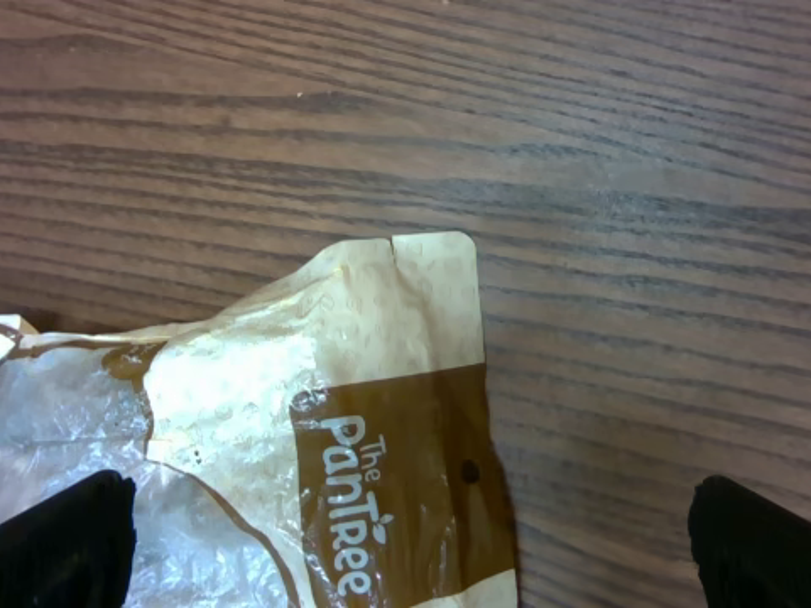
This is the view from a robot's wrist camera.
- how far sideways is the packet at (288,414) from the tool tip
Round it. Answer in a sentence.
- Measured left/right from the fingertips, the packet at (288,414) sits 4cm to the left.
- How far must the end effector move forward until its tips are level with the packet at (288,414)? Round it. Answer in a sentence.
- The approach-axis offset between the TCP and the packet at (288,414) is 6cm.
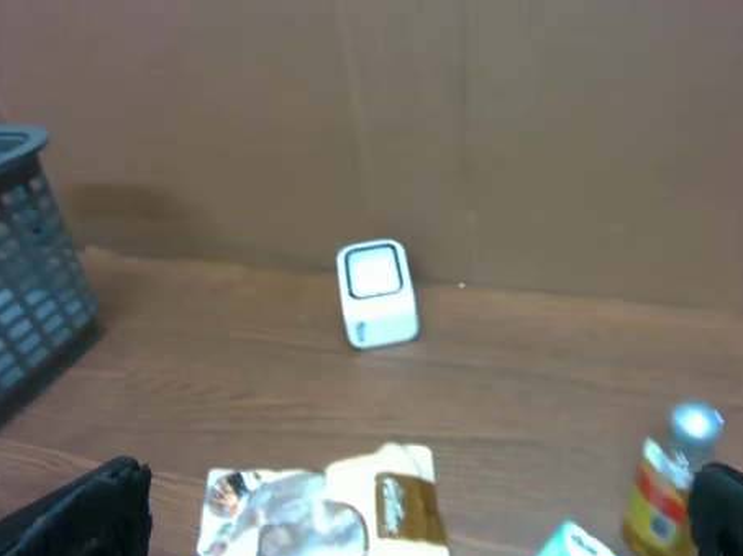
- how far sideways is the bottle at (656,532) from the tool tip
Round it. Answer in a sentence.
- Measured left/right from the fingertips, the bottle at (656,532) sits 17cm to the right.
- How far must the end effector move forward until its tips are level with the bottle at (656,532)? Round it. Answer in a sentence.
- The approach-axis offset between the TCP and the bottle at (656,532) is 23cm.
